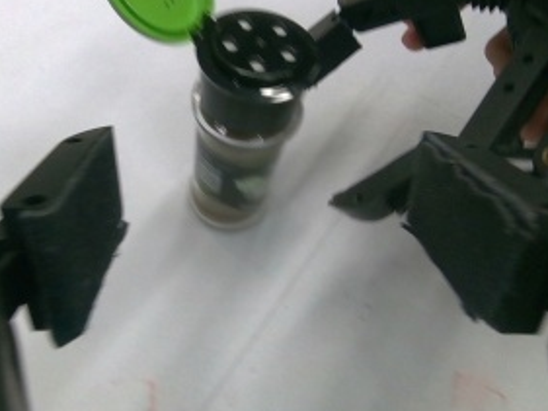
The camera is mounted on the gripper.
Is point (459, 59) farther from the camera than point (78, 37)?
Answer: Yes
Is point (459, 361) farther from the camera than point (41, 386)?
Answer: Yes
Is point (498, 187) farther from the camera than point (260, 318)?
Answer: No
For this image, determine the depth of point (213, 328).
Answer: 19.4 cm
